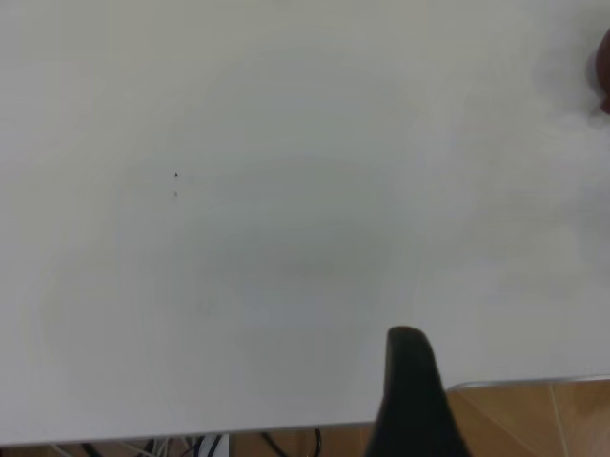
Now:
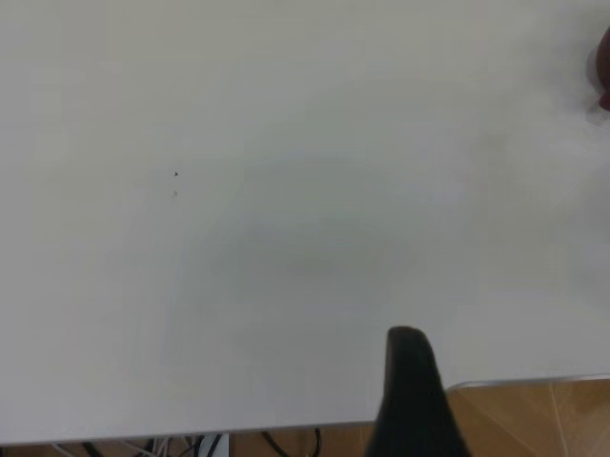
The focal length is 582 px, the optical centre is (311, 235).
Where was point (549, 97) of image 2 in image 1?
[548, 100]
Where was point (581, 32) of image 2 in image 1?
[581, 35]
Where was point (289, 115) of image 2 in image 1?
[289, 117]
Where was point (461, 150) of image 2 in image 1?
[461, 153]
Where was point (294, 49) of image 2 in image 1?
[294, 52]
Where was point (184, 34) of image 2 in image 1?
[185, 36]
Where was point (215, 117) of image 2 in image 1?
[216, 119]
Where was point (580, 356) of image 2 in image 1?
[579, 358]
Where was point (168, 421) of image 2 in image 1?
[167, 422]
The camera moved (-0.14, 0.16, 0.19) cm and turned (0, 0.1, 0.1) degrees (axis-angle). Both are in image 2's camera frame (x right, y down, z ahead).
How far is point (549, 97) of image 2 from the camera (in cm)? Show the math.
In image 1: (548, 100)
Lens distortion: small
With the camera's turn undone = (548, 100) rotated by (0, -0.1, -0.1) degrees = (547, 100)
Disparity in y = 100 − 97 = 3 px, too small to triangulate
Estimated depth ≈ 58.1 cm
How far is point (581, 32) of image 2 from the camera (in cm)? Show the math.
In image 1: (581, 35)
Lens distortion: small
With the camera's turn undone = (581, 35) rotated by (0, -0.1, -0.1) degrees = (579, 35)
Disparity in y = 35 − 32 = 3 px, too small to triangulate
Estimated depth ≈ 61.3 cm
